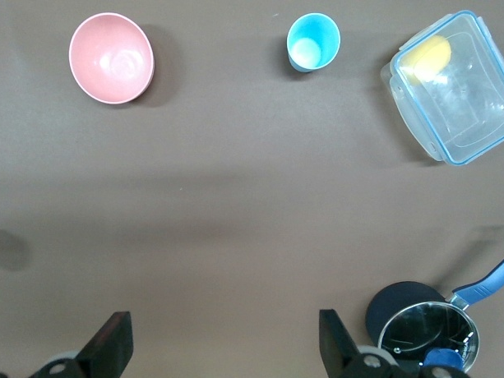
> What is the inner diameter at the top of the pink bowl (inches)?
5 in
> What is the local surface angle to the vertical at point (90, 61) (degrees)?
44 deg
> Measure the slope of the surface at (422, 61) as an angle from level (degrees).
16 deg
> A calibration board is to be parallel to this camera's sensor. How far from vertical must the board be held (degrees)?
80 deg
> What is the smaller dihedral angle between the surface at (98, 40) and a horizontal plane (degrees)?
42 deg
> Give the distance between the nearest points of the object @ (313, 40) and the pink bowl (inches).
9 in
